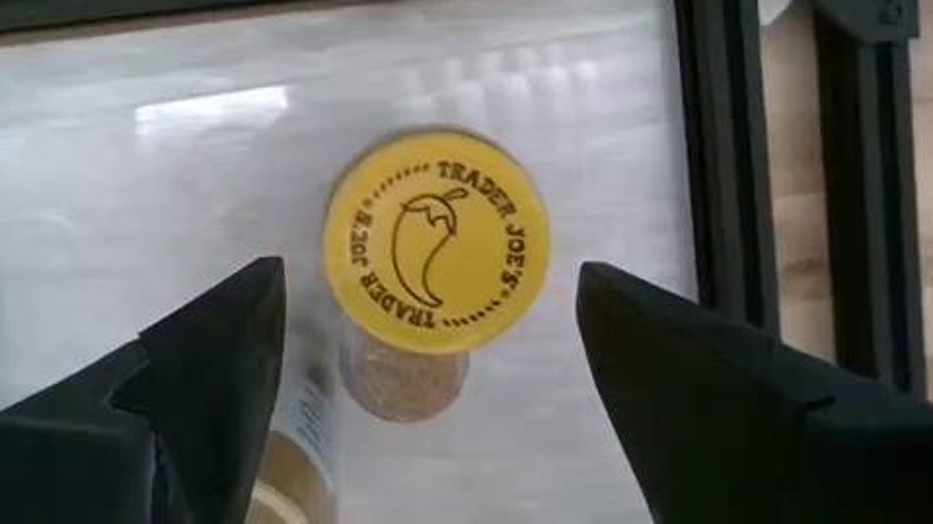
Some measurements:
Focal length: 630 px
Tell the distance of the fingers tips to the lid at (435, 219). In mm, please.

26

